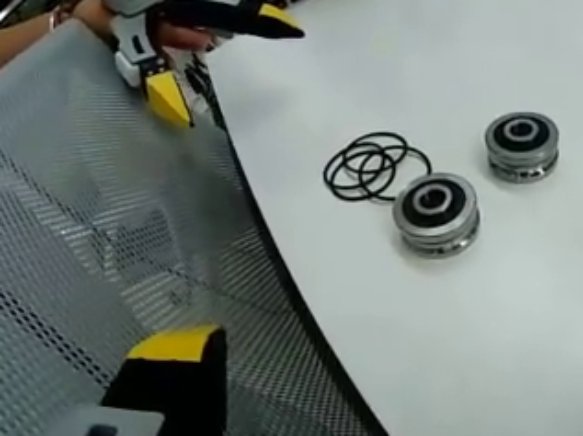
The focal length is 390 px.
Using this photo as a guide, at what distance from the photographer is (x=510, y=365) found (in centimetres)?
12.9

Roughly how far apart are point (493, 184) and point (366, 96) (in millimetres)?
151

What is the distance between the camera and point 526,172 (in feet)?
0.570

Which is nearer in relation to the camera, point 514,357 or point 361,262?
point 514,357

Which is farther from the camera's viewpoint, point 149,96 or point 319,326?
point 149,96

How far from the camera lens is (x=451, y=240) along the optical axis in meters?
0.169

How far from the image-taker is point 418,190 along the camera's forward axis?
18.6cm

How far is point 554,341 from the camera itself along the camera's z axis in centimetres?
12.4

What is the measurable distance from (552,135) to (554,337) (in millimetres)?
108

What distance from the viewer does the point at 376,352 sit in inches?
6.42

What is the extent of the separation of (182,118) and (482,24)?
0.955ft

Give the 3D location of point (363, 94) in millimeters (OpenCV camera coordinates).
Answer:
(58, -103, 309)

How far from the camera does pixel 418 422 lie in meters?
0.134

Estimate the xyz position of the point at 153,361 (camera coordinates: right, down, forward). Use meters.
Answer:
(-0.041, 0.041, 0.102)

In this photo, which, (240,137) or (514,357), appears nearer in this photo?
(514,357)

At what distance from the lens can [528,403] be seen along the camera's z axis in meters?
0.116

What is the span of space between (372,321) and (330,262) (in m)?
0.045

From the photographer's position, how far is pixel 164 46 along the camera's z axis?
12.99 inches

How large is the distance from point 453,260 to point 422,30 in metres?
0.287

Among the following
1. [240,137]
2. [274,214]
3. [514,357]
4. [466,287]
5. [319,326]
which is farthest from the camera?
[240,137]

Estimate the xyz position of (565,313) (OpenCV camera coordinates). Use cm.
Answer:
(10.8, 4.5, 12.8)

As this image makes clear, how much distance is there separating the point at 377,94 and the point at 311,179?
0.325 ft

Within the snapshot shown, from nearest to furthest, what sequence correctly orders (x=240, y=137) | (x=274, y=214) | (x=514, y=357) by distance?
(x=514, y=357) → (x=274, y=214) → (x=240, y=137)
